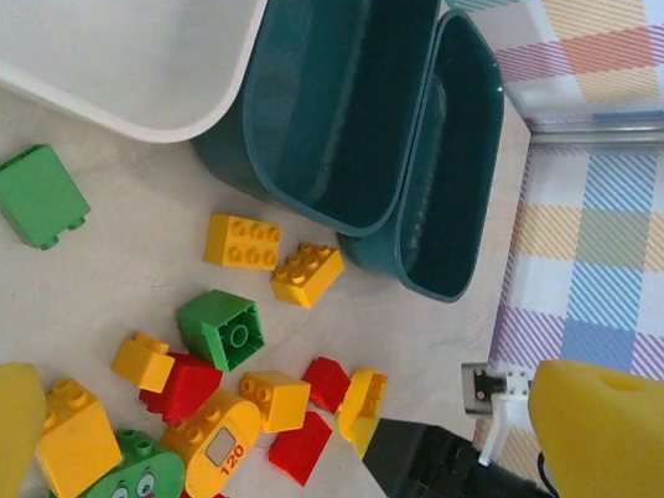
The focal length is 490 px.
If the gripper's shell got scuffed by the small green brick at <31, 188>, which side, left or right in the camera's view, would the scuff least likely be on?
Right
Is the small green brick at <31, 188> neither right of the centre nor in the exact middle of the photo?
Yes
